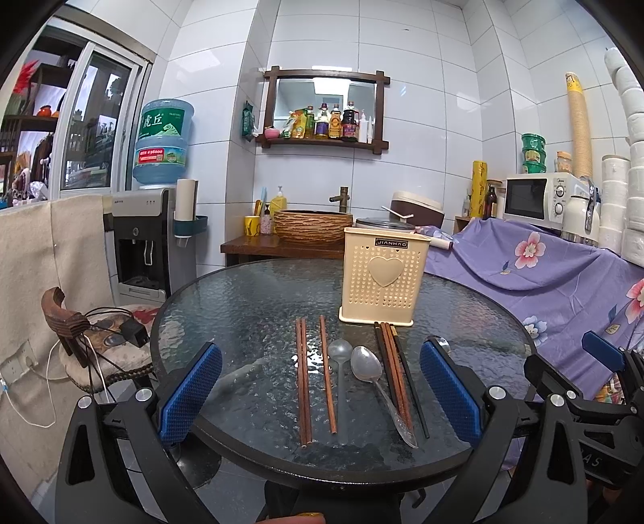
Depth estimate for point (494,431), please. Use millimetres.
47

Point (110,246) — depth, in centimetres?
80.5

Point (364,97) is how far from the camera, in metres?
1.248

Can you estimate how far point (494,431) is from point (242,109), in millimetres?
1389

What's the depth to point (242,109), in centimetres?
102.5

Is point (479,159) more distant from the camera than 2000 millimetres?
No.

